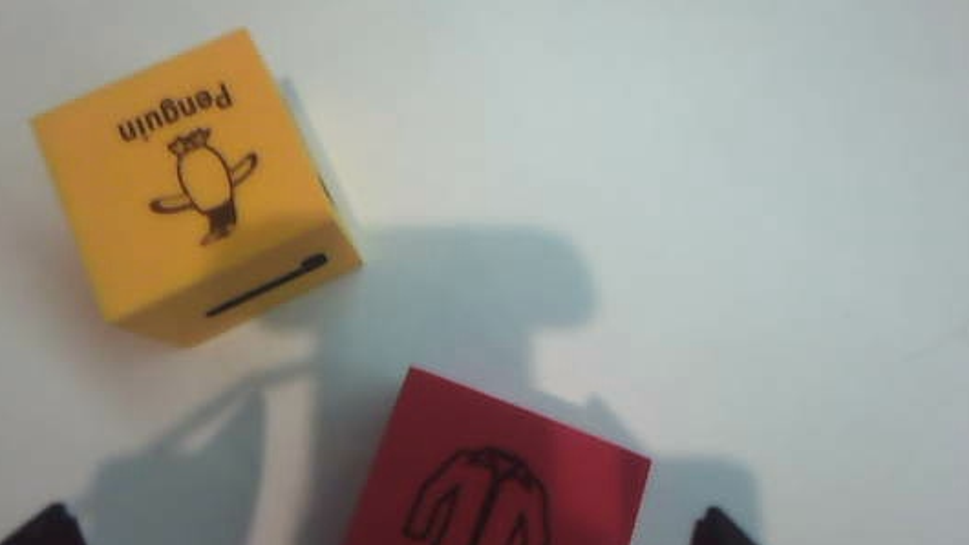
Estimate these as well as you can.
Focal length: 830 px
tcp to the red-pink block at x=489, y=534 along the approach axis, how far
A rough figure will do.
4 centimeters
The yellow cube at x=202, y=211 — how far ahead of the fingertips along the approach axis?
A: 5 centimeters B: 25 centimeters C: 15 centimeters D: 9 centimeters
D
Is the yellow cube at x=202, y=211 to the gripper's left or to its right?
A: right B: left
B
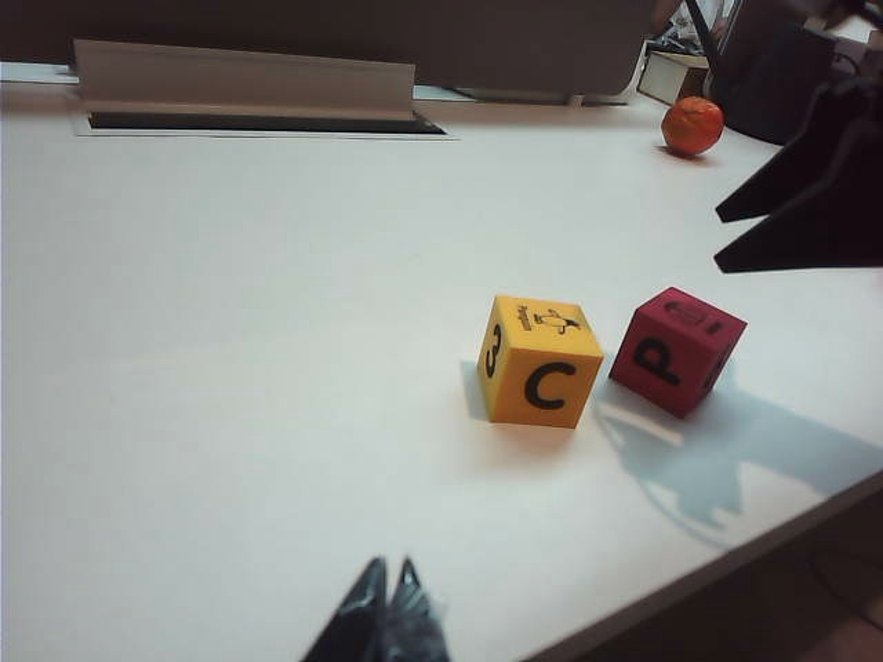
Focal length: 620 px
tcp to the red-pink block at x=679, y=341 along the approach axis, how far
A: 43 centimeters B: 74 centimeters C: 24 centimeters
C
The yellow cube at x=541, y=355 — how far ahead of the fingertips along the approach axis?
A: 21 centimeters B: 57 centimeters C: 34 centimeters D: 12 centimeters
A
Is the yellow cube at x=541, y=355 to the gripper's left or to its right?
A: right B: left
A
